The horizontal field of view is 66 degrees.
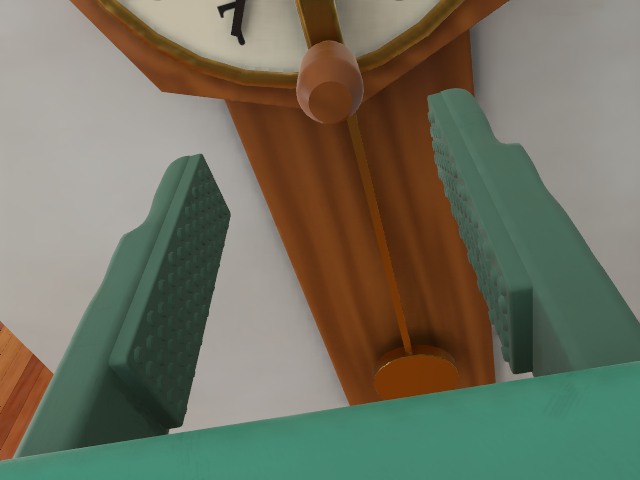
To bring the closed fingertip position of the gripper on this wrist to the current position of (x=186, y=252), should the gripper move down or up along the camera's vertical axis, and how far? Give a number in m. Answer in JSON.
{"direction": "down", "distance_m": 0.030}

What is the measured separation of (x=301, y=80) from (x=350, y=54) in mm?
25

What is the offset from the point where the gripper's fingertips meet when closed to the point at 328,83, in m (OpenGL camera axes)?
(0.003, 0.028, -0.033)

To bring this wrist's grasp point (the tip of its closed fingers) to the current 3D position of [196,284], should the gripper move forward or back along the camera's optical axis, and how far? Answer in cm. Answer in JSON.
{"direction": "back", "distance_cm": 3.0}

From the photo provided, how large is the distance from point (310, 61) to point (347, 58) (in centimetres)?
1.4

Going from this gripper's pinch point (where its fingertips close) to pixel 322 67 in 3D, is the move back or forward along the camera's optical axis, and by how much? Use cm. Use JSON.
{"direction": "forward", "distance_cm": 3.5}

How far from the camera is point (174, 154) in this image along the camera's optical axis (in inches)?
14.42

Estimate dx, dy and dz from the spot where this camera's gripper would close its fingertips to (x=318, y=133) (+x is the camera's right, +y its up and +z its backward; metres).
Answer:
(-0.001, 0.046, -0.195)

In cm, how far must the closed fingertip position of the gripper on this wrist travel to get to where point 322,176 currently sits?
21.8

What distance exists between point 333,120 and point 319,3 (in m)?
0.055

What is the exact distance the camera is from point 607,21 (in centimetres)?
30.8

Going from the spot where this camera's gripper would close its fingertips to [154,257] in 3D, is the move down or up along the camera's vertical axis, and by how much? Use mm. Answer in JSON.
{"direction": "down", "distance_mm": 31}

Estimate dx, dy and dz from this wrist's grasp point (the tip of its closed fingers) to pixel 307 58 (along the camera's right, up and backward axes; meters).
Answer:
(-0.005, 0.042, -0.047)

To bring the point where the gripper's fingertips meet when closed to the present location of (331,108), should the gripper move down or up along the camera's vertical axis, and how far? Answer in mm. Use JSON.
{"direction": "up", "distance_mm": 21}

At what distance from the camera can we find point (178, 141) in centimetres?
35.9

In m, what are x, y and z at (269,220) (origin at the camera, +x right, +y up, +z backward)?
(-0.041, 0.016, -0.405)

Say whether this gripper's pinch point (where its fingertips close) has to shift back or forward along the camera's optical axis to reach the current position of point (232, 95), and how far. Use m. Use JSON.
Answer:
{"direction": "forward", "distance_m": 0.110}

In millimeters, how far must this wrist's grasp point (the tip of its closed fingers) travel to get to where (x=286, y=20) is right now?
116

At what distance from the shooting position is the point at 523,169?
9.1cm

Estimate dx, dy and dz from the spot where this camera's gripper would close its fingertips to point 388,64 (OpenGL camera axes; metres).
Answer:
(0.033, 0.059, -0.100)
